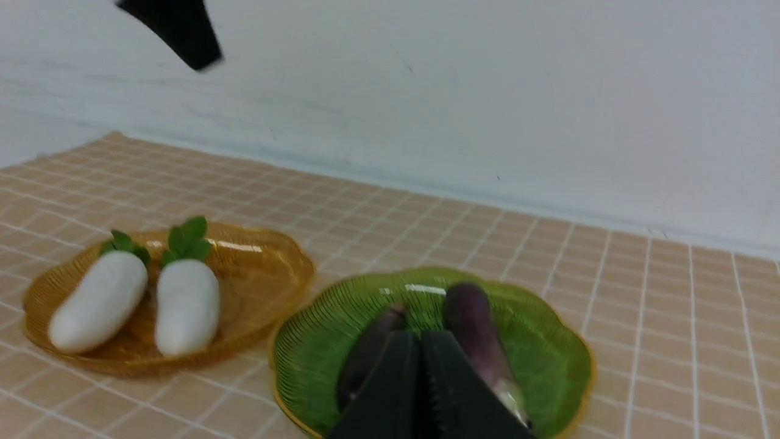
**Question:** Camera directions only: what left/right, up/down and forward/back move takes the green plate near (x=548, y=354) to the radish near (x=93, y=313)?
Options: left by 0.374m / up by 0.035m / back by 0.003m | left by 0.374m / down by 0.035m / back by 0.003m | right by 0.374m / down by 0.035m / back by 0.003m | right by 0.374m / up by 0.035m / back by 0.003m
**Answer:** left by 0.374m / up by 0.035m / back by 0.003m

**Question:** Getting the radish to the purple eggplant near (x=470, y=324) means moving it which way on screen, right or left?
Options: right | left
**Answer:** right

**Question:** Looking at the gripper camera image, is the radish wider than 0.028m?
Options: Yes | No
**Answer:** Yes

